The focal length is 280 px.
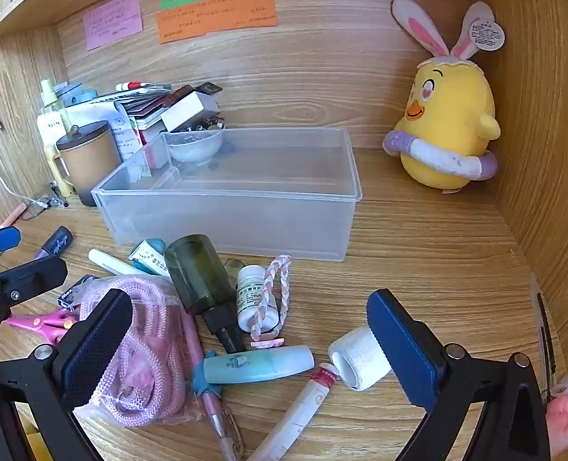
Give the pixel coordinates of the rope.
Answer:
(146, 348)

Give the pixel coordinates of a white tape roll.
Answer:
[360, 359]

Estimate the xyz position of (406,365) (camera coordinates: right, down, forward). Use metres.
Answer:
(0.039, 0.042, 0.074)

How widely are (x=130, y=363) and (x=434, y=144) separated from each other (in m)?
0.35

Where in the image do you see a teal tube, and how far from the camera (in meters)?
(259, 364), 0.162 meters

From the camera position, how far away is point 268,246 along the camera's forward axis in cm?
25.5

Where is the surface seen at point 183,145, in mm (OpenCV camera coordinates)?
(-142, -121, 367)

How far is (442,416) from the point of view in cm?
4.5

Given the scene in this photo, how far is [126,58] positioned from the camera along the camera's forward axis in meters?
0.39

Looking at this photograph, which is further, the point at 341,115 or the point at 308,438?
the point at 341,115

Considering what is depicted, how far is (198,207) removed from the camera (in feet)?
0.76

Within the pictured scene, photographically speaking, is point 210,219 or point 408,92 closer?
point 210,219

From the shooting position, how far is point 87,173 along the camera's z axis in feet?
1.04

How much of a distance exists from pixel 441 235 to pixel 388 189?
10.2 centimetres

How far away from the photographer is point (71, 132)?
0.30 meters

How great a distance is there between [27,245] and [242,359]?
0.38m

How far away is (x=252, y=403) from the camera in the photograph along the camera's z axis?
6.17 inches

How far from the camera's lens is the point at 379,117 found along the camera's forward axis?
0.41 meters

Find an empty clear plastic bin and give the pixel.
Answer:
[236,191]

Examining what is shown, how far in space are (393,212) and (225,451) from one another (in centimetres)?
28.7

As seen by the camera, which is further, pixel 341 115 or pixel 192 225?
pixel 341 115

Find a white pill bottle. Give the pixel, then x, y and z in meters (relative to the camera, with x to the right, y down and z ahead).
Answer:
[254,299], at (-0.020, 0.048, 0.190)
